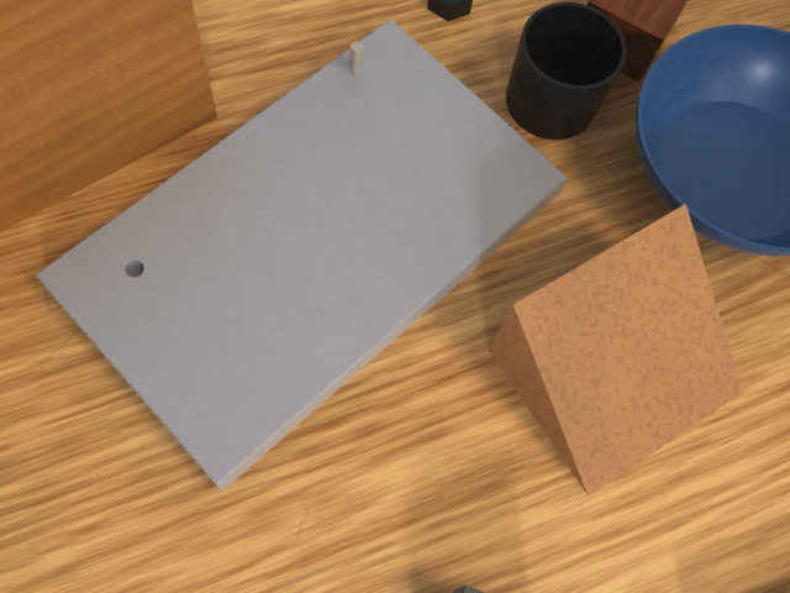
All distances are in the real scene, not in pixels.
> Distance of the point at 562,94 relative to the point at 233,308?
approx. 12.4 centimetres
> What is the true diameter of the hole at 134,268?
approx. 0.6 centimetres
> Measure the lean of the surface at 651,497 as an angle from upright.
approx. 90 deg
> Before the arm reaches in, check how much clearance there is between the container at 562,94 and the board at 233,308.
approx. 0.9 centimetres
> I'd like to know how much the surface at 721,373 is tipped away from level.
approx. 37 deg
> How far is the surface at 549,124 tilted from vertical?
approx. 2 deg
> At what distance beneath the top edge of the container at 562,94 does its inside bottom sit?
approx. 2.9 centimetres
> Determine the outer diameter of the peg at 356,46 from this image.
approx. 0.4 centimetres
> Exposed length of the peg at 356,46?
approx. 1.3 centimetres
